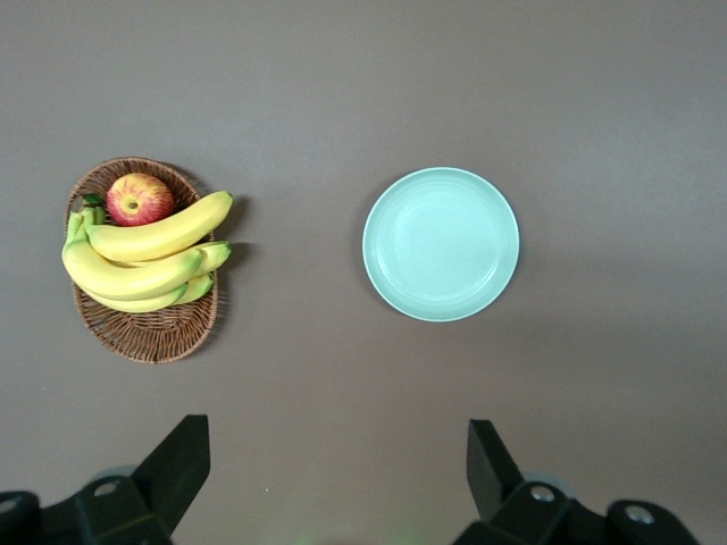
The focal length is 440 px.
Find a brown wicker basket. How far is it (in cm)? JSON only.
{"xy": [163, 335], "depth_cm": 62.3}
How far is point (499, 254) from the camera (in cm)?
57.2
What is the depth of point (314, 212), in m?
0.590
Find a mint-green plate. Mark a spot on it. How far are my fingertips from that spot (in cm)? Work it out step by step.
Where the fingertips would meet: pixel (339, 443), depth ≈ 16.4 cm
Mint-green plate: pixel (440, 232), depth ≈ 57.9 cm
Forward = object depth − fingertip depth = 57.9 − 16.4 = 41.5 cm
Right of the fingertips ≈ 10.6 cm
Down from the fingertips ≈ -12.2 cm
Total distance = √(forward² + right² + down²) = √(41.5² + 10.6² + (-12.2)²) = 44.5 cm
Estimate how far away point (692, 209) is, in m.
0.559
